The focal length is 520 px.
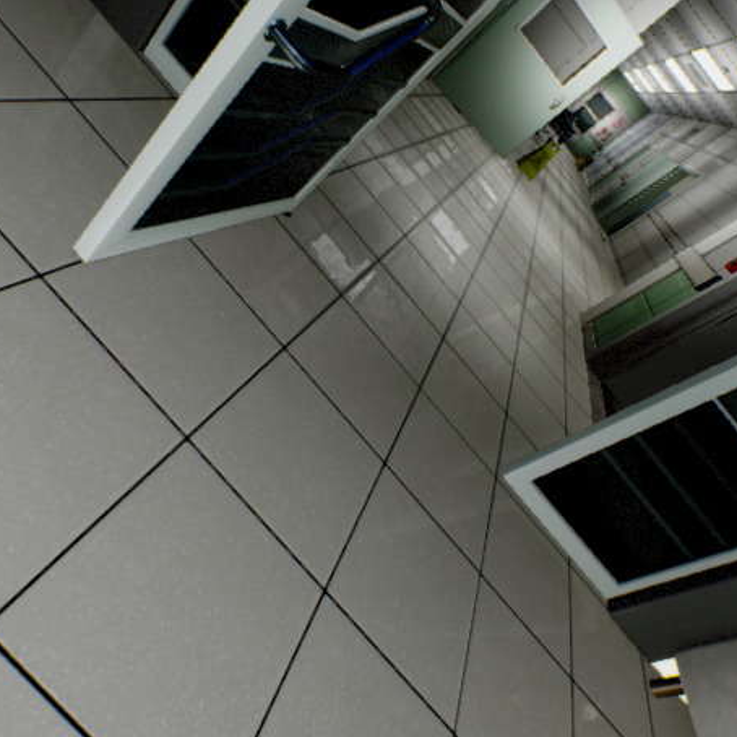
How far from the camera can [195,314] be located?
1.46 meters

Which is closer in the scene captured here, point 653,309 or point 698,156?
point 653,309

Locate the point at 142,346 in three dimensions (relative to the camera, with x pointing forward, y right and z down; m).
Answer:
(1.28, -0.56, -0.06)

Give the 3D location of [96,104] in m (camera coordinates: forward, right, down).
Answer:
(1.57, -0.87, -0.85)

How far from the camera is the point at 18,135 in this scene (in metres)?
1.30

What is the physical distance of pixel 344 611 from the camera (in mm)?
1355

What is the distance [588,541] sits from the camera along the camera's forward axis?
7.69 feet

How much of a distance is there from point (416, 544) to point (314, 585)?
1.46 ft

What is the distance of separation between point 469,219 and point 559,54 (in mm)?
3916

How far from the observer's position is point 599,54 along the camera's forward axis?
585 cm

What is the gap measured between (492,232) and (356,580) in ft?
11.9

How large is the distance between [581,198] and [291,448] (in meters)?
13.8

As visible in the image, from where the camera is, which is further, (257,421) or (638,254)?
(638,254)

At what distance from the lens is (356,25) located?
1116 mm

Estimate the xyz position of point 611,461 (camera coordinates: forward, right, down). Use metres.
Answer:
(2.12, 0.96, 0.36)

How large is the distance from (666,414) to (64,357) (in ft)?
6.35

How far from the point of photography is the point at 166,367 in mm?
1303

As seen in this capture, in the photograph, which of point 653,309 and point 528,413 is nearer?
point 528,413

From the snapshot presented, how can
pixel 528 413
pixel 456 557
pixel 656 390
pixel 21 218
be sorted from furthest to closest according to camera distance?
pixel 656 390, pixel 528 413, pixel 456 557, pixel 21 218

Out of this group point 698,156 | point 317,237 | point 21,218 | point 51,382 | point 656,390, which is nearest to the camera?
point 51,382

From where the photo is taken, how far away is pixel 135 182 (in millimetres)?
1105

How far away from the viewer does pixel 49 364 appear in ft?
3.59

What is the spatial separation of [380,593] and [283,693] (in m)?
0.39
